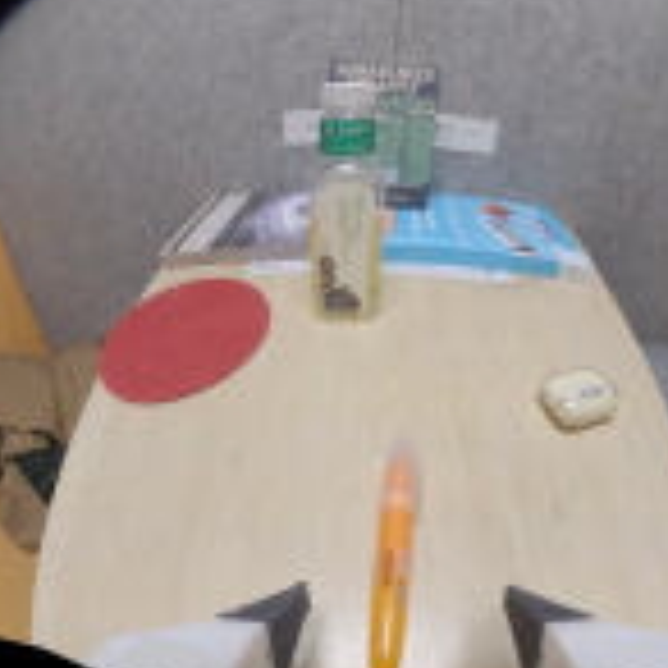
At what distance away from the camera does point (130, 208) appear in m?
0.603

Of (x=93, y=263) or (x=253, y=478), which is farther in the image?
(x=93, y=263)

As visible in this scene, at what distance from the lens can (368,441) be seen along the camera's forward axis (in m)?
0.248

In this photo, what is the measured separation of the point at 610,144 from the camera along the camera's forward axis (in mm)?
439

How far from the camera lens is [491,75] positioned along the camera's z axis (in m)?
0.424

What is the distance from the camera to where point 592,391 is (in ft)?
0.785

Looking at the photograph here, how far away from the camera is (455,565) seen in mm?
178

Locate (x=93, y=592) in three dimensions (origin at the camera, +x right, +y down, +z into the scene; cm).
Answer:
(-15.4, 14.1, 16.8)

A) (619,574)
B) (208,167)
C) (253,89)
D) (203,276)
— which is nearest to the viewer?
(619,574)

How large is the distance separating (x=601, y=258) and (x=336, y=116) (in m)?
0.542

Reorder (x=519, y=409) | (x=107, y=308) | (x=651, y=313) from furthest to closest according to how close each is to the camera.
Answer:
1. (x=107, y=308)
2. (x=651, y=313)
3. (x=519, y=409)

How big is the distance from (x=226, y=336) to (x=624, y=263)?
64.0cm

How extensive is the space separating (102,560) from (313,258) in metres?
0.268

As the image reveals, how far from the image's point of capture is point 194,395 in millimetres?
289

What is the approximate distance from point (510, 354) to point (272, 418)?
19.6cm

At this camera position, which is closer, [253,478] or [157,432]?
[253,478]

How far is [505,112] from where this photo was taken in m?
0.454

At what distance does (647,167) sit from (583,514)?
568 mm

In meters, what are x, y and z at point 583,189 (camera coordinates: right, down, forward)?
(0.363, -0.242, 0.498)

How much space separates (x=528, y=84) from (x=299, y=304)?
0.432 metres

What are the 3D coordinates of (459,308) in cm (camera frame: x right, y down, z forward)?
(11.5, -2.6, 35.9)

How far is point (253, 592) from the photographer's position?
0.174 metres

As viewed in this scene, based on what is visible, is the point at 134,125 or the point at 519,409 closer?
the point at 519,409
